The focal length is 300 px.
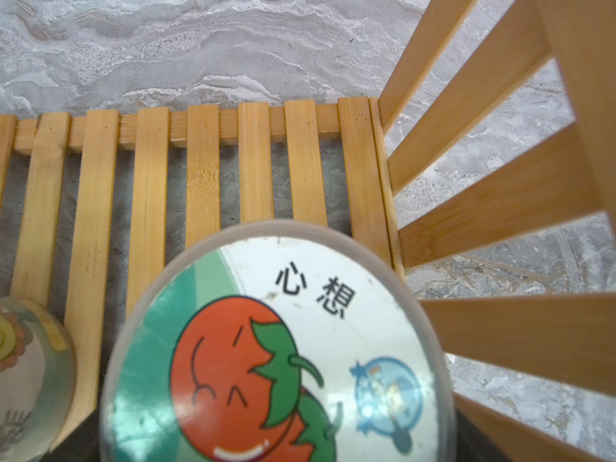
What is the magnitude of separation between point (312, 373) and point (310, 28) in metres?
0.239

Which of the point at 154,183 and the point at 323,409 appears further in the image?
the point at 154,183

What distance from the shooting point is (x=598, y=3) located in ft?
0.236

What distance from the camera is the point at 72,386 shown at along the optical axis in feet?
0.453

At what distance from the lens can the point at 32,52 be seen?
202 millimetres

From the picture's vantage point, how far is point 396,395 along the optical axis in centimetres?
7.4

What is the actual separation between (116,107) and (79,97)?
2.9 cm

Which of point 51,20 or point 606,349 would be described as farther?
point 51,20

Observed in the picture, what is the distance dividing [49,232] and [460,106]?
21.1 cm

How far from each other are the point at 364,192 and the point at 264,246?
0.114 metres

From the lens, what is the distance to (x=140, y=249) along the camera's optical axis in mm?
159

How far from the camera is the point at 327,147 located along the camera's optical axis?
0.683 ft

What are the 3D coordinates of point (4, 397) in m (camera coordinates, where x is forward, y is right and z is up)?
(0.100, -0.110, -0.057)

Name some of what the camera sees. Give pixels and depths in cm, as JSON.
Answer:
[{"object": "tomato-lid jar", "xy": [273, 367], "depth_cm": 7.2}]

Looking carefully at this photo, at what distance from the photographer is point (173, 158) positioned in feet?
0.628

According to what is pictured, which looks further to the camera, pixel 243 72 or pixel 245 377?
pixel 243 72

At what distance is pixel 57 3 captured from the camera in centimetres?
21.4

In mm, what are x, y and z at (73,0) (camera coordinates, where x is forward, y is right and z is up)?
(216, -186, 170)
